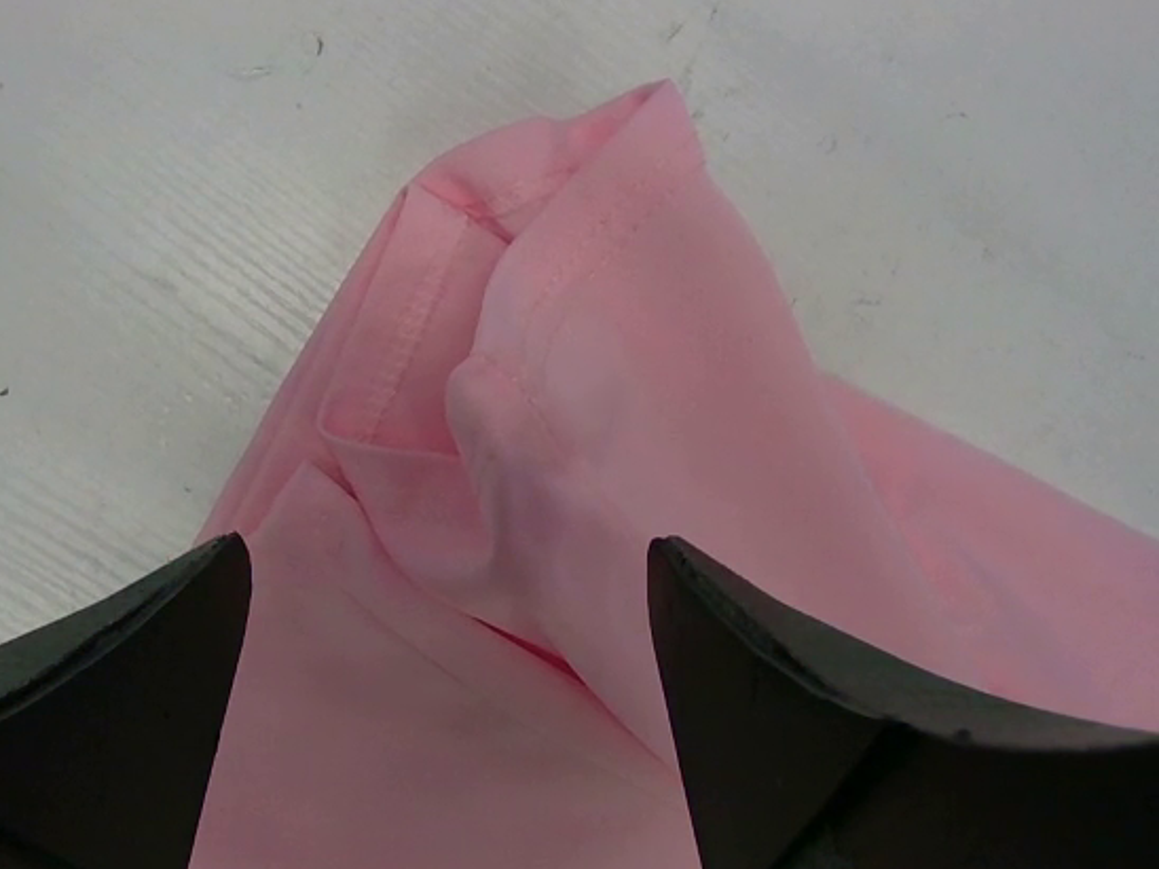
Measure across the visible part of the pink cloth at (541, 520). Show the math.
Real size: about 24.5 cm
Edges: (210, 520), (1111, 520)
Size in the image = 1111 - 210 = 901 px
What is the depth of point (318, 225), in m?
0.20
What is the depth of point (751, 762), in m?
0.09
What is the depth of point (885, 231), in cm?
22.2
